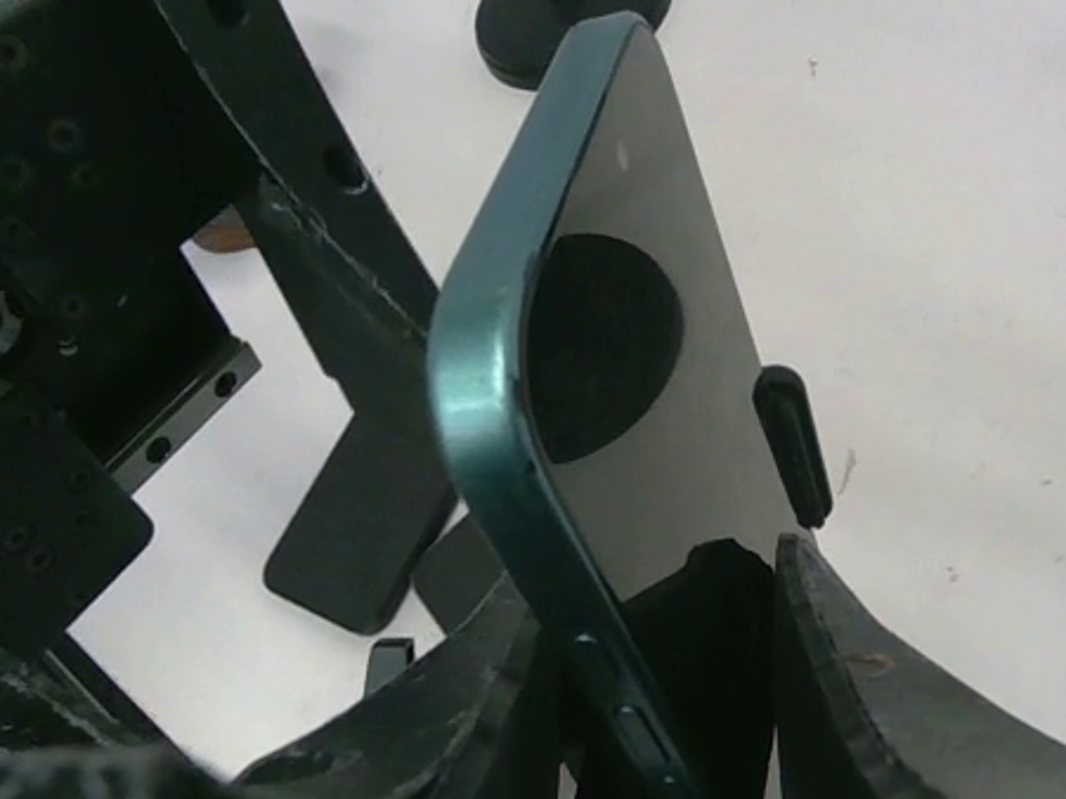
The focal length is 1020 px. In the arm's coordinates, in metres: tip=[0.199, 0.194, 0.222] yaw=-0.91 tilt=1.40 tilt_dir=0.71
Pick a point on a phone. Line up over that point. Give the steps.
Phone: at (592, 343)
Spot straight below the gripper: (676, 556)
Gap right in the image ~ 0.009 m (measured parallel to the ground, though from here the point appears left of the landing spot)
Gap up in the image ~ 0.000 m
Image right, in the arm's axes = (cos(yaw), sin(yaw)) = (cos(-0.91), sin(-0.91)) = (0.614, -0.790)
Image up, in the arm's axes = (-sin(yaw), cos(yaw)) = (0.790, 0.614)
Move = gap right * image right + gap up * image up = 0.009 * (0.614, -0.790) + 0.000 * (0.790, 0.614) = (0.006, -0.007) m
Goal = tip + move = (0.199, 0.194) + (0.006, -0.007) = (0.205, 0.187) m
Distance to move = sqrt(0.006**2 + (-0.007)**2) = 0.009 m
Already lined up (within 0.02 m)? 0.009 < 0.02, so yes
